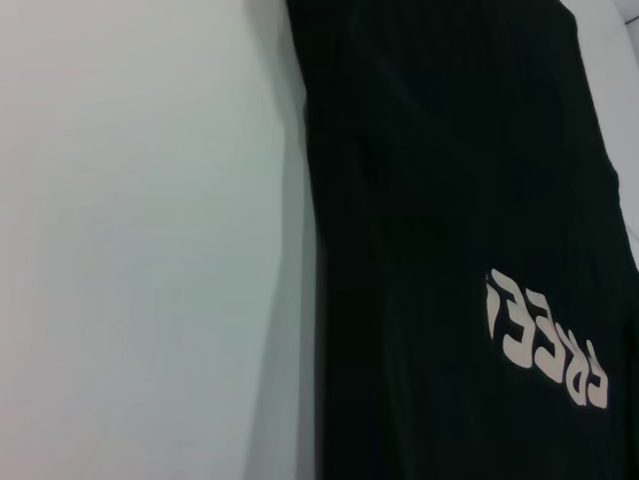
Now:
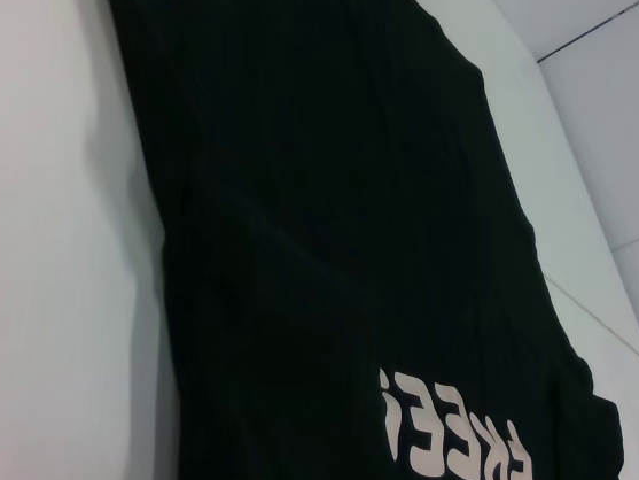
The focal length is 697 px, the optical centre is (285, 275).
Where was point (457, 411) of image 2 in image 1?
[546, 316]
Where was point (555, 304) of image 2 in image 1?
[632, 251]
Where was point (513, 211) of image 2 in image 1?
[599, 155]
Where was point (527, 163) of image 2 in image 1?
[612, 116]
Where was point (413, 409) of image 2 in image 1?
[509, 302]
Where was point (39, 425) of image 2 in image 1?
[217, 223]
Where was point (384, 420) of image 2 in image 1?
[486, 303]
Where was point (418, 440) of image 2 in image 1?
[511, 330]
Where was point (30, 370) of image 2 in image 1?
[210, 177]
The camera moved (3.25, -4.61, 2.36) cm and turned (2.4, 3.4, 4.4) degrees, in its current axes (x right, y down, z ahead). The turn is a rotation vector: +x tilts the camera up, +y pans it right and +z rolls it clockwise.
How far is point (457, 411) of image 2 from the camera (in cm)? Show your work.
In image 1: (546, 316)
Lens distortion: small
Corrected for the turn = (546, 316) rotated by (-2.4, -3.4, -4.4) degrees = (504, 326)
Parallax in y = 326 - 411 = -85 px
Pixels from centre = 326 - 275 = 51 px
Depth = (focal length * move down - pixels from centre * move ahead) / parallax = (697 * (-4.61) - 51 * 2.36) / (-85) = (-3213.17 - 120.36) / (-85) = -3333.53 / (-85) = 39.2 cm
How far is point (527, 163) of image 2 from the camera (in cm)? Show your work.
In image 1: (612, 116)
Lens distortion: small
Corrected for the turn = (612, 116) rotated by (-2.4, -3.4, -4.4) degrees = (549, 128)
Parallax in y = 128 - 163 = -35 px
Pixels from centre = 128 - 275 = -147 px
Depth = (focal length * move down - pixels from centre * move ahead) / parallax = (697 * (-4.61) - (-147) * 2.36) / (-35) = (-3213.17 - (-346.92)) / (-35) = -2866.25 / (-35) = 81.9 cm
